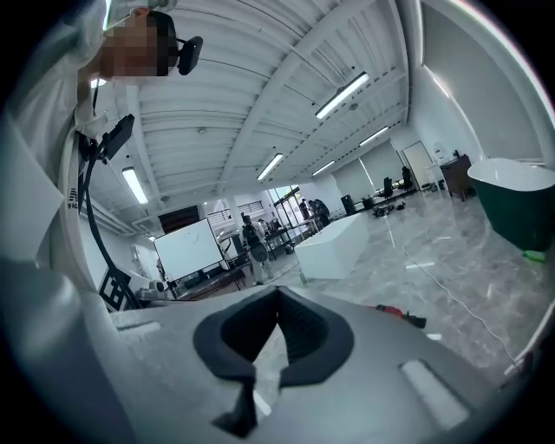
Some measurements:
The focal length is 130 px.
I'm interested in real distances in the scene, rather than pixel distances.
Distance between the point at (x=173, y=159) and the point at (x=274, y=192) please
Answer: 3.71m
I'm checking: the point at (x=192, y=173) further than 6m from the camera?
Answer: no
depth of the point at (x=315, y=279)
Answer: 1.92m
Please report the distance between the lens and the point at (x=218, y=285).
Answer: 3.28m
Given the point at (x=336, y=287) and the point at (x=173, y=159), return the one closer to the camera.
Answer: the point at (x=336, y=287)
